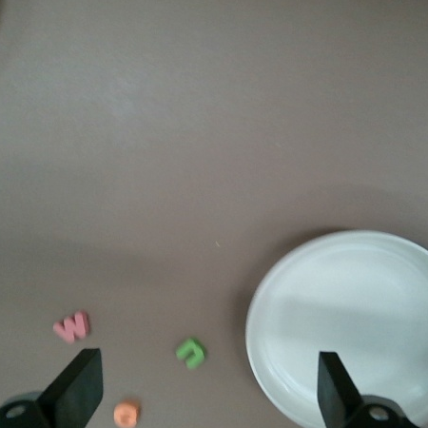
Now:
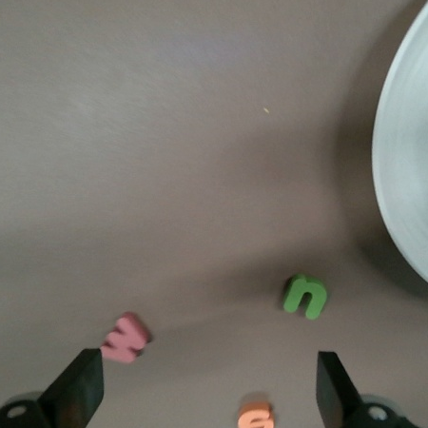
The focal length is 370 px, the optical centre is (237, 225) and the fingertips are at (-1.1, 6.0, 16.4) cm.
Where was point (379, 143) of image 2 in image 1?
[259, 302]
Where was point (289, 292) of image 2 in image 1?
[183, 346]
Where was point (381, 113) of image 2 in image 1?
[267, 284]
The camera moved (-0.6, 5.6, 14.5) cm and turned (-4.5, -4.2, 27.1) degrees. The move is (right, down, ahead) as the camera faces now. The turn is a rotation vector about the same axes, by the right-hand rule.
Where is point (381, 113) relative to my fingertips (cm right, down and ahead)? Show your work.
In image 1: (267, 284)
Lens distortion: small
With the camera's turn undone = (267, 284) rotated by (4.5, 4.2, -27.1) degrees = (310, 230)
Disparity in y = 230 - 113 = 117 px
Pixels from centre = 230 - 225 = 5 px
Depth = (focal length * move down - pixels from centre * move ahead) / disparity = (370 * 5.6 - 5 * 14.5) / 117 = (2072 - 72.5) / 117 = 1999.5 / 117 = 17.1 cm
Right of the camera = (x - centre x) * depth / focal length = (381 - 237) * 17.1 / 370 = 6.7 cm
Down from the camera = (y - centre y) * depth / focal length = (113 - 225) * 17.1 / 370 = -5.2 cm
From the fingertips = (right, down, depth) - fingertips = (6.7, -5.2, 17.1) - (-1.1, 6.0, 16.4) = (7.8, -11.2, 0.7) cm
Between the fingers? no
